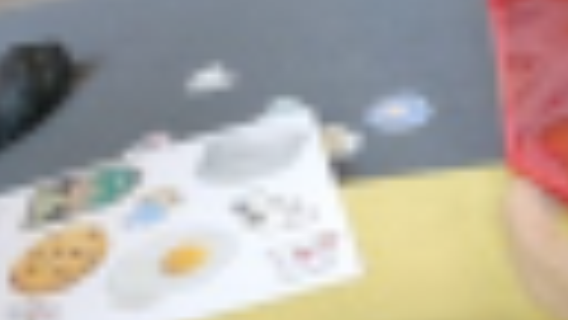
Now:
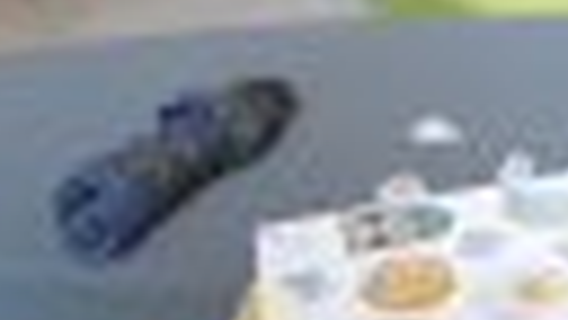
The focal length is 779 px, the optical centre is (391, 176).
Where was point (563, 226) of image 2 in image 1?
[257, 178]
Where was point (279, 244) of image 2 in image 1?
out of view
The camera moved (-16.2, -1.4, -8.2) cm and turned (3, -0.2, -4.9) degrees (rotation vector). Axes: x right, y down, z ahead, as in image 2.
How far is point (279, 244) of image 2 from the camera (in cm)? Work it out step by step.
Match in image 1: out of view, so can't triangulate
Estimated depth ≈ 45.4 cm
